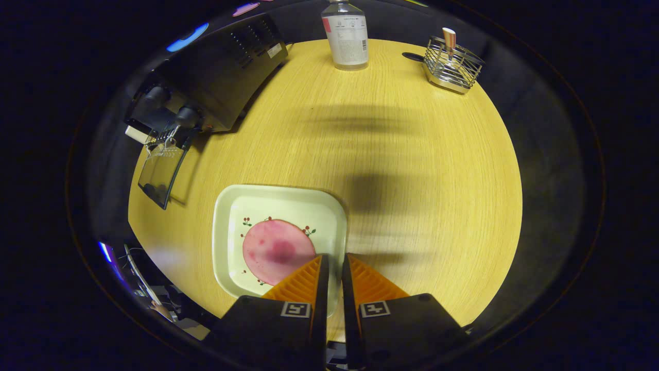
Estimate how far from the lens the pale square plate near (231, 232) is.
Somewhere near 0.172 m.
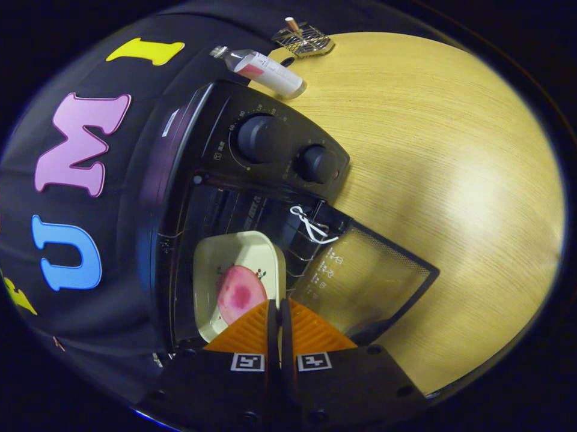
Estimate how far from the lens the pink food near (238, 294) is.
Somewhere near 0.171 m.
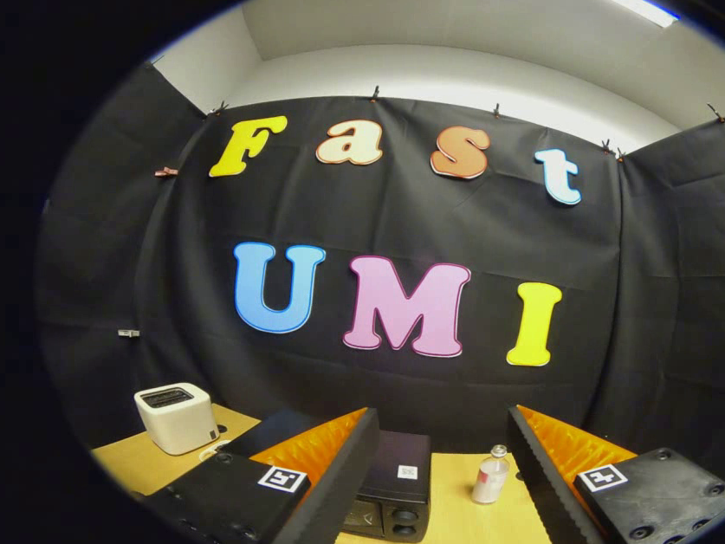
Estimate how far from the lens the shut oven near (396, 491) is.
Somewhere near 0.279 m.
